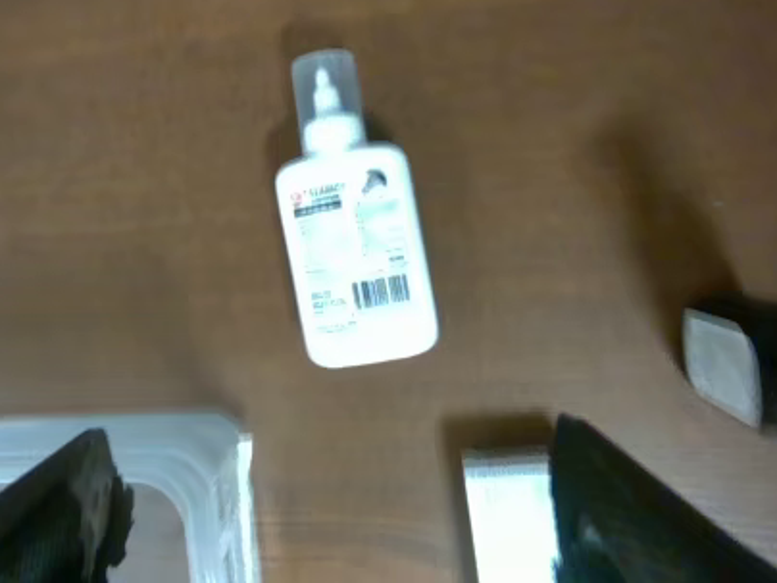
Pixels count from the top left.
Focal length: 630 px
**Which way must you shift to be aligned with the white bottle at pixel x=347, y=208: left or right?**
Right

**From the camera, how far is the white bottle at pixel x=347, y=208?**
28 centimetres

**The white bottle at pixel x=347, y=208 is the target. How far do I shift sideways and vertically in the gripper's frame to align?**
Right by 2 centimetres, down by 3 centimetres

